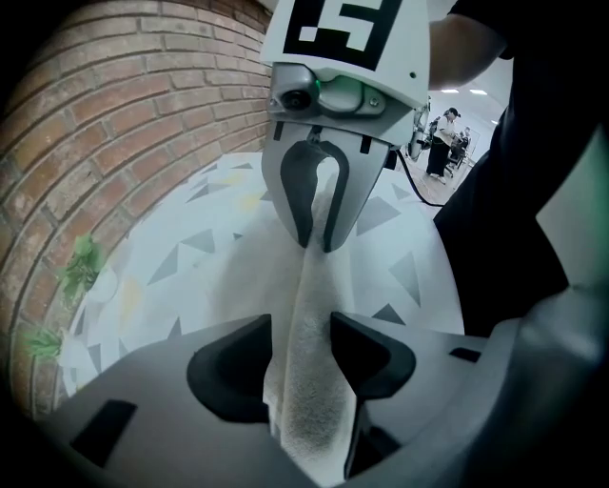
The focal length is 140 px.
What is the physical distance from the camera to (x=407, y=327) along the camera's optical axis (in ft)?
0.380

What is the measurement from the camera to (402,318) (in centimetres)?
12.2

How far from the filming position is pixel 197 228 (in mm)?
206

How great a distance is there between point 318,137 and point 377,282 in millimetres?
155

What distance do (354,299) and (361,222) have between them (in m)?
0.122

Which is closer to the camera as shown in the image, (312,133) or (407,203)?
(312,133)

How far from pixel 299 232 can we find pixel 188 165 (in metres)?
0.425

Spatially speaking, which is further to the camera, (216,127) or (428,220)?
(216,127)

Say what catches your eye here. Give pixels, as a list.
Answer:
- white terry-cloth towel (309, 401)

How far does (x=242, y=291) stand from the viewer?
144 millimetres

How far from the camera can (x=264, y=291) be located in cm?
14.5

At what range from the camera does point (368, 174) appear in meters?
0.088

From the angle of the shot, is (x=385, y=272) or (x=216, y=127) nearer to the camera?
(x=385, y=272)

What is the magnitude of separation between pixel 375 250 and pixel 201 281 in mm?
223

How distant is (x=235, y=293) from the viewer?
14.3cm

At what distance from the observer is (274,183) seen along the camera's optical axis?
11.7 centimetres

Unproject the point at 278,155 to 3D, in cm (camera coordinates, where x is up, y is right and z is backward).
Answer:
(7.1, -1.9, -10.4)

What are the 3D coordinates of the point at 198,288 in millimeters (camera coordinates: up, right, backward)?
(-52, -121, -144)
